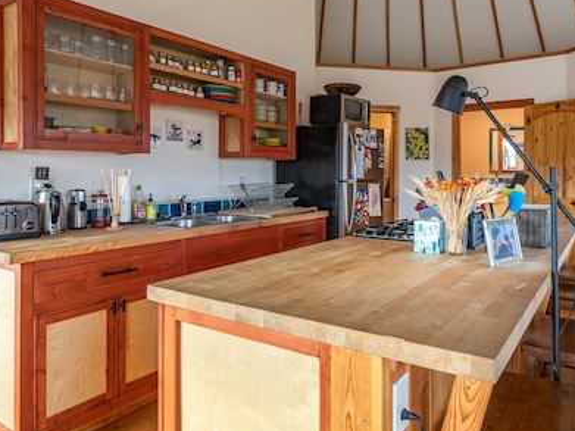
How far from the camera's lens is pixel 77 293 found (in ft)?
6.99

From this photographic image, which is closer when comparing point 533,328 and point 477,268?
point 477,268

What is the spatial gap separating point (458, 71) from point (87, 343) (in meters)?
4.87

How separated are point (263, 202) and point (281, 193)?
184mm

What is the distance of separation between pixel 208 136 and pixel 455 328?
2.90m

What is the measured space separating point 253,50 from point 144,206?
68.4 inches

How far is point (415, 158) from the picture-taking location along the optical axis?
557 cm

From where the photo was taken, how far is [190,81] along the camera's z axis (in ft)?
10.6

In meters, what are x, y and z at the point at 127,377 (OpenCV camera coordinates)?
(-0.77, 0.78, 2.36)

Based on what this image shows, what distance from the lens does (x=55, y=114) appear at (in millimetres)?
2433

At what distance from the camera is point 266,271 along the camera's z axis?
58.0 inches

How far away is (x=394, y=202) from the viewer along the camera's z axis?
5.68 m

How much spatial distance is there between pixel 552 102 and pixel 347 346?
16.0ft

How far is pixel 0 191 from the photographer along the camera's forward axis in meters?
2.40

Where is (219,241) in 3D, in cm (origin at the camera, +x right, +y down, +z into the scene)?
(-39, 15, 281)

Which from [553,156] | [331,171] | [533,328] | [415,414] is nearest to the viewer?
[415,414]

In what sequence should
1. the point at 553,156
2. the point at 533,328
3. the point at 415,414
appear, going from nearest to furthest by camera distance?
the point at 415,414, the point at 533,328, the point at 553,156

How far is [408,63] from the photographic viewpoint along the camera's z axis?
5.86 meters

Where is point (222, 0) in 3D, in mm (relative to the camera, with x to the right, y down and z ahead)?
(-494, -1672, 3611)

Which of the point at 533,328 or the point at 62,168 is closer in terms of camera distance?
the point at 533,328

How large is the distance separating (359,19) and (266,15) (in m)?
1.97

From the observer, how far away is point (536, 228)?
1910 mm
